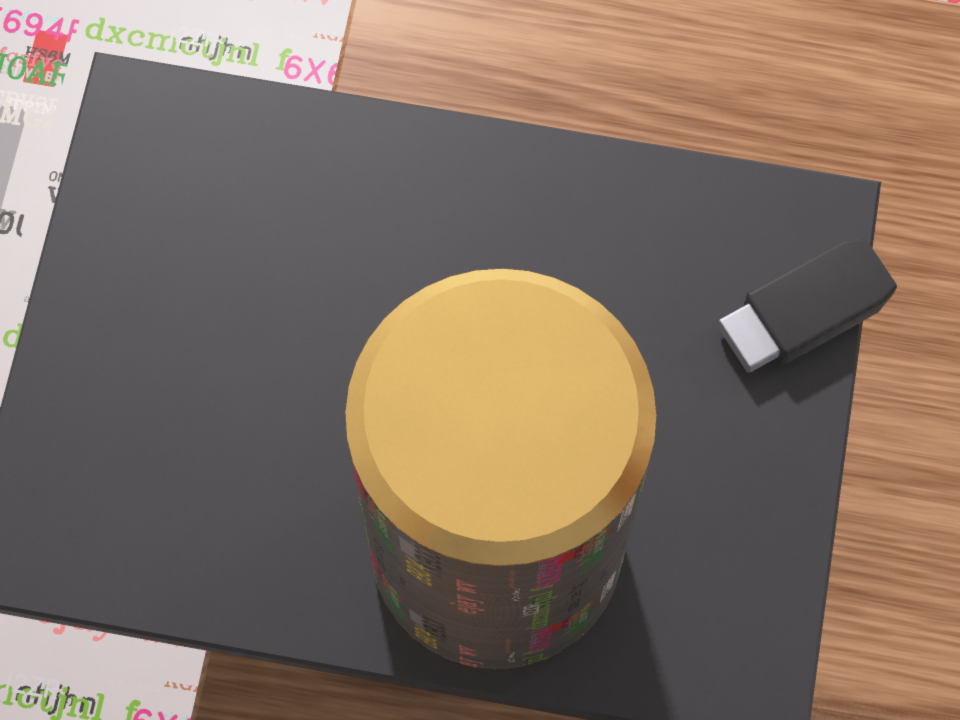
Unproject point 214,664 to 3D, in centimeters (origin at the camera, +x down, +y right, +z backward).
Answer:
(9.8, -8.5, -69.4)

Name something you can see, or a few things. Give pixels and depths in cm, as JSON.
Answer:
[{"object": "plug", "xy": [808, 305], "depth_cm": 58.3}]

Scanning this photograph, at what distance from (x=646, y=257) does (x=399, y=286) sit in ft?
0.225

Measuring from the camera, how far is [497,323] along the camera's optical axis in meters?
0.462

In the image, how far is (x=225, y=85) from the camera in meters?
0.615

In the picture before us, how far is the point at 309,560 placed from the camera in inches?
22.45

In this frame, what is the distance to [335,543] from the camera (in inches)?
22.50

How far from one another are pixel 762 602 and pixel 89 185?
218 millimetres

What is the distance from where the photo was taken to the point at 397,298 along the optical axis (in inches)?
23.39

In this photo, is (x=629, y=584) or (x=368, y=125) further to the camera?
(x=368, y=125)

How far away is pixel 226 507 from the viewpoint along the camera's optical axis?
57.5 cm

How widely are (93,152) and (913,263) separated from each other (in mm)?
289

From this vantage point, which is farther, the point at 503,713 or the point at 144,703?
the point at 144,703

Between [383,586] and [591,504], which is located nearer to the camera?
[591,504]

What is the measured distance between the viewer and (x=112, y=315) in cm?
59.2

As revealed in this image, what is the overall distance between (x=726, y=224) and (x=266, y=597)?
0.163m

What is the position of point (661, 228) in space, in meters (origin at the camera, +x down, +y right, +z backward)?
(-0.037, 0.050, -0.601)

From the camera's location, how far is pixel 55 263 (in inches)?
23.52
